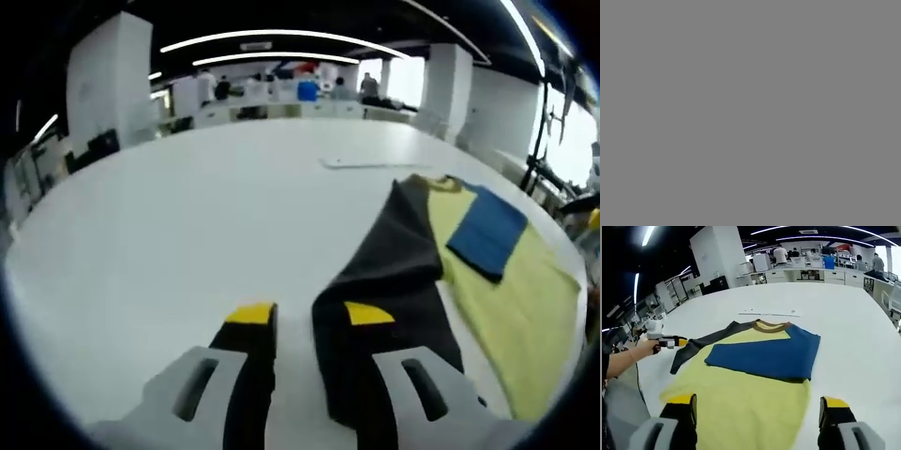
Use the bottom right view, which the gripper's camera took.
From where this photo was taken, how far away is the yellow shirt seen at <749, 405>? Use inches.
7.8 inches or so.
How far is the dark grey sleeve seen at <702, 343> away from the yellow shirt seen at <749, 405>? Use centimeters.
It's about 29.5 centimeters.
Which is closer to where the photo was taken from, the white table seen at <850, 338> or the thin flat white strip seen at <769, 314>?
the white table
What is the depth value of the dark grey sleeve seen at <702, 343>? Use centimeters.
About 40.8 centimeters.
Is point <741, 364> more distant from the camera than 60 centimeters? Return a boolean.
false
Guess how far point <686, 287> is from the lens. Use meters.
Roughly 5.230 meters.
